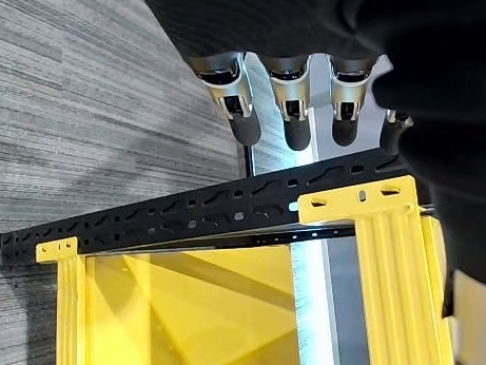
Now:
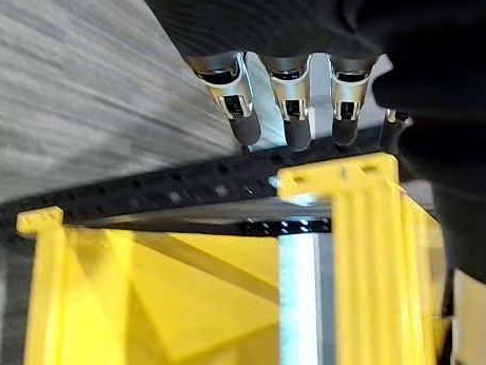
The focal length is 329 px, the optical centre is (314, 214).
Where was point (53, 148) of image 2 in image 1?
[61, 171]
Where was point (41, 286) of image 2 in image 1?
[64, 316]
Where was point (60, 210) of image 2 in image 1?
[78, 240]
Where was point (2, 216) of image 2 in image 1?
[18, 246]
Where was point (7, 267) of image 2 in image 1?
[27, 295]
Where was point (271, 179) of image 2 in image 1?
[291, 205]
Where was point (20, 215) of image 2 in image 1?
[38, 247]
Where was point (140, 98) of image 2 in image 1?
[142, 112]
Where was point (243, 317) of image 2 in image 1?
[260, 324]
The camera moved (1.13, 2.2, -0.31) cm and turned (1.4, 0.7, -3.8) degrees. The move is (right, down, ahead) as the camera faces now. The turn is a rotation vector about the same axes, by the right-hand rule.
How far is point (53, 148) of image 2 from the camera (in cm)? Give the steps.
In image 1: (61, 171)
Lens distortion: small
Without the rotation = (61, 171) rotated by (-1.4, -0.7, 3.8) degrees = (59, 162)
Shift in y = 162 - 148 = 14 px
Pixels from centre = 162 - 214 = -52 px
Depth = (focal length × move down - pixels from centre × move ahead) / shift = (329 × 2.2 - (-52) × (-0.31)) / 14 = (723.8 - 16.12) / 14 = 707.68 / 14 = 50.5 cm
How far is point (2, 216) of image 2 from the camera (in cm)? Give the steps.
In image 1: (18, 246)
Lens distortion: small
Without the rotation = (18, 246) rotated by (-1.4, -0.7, 3.8) degrees = (8, 234)
Shift in y = 234 - 216 = 18 px
Pixels from centre = 234 - 214 = 20 px
Depth = (focal length × move down - pixels from centre × move ahead) / shift = (329 × 2.2 - 20 × (-0.31)) / 18 = (723.8 - (-6.2)) / 18 = 730 / 18 = 40.6 cm
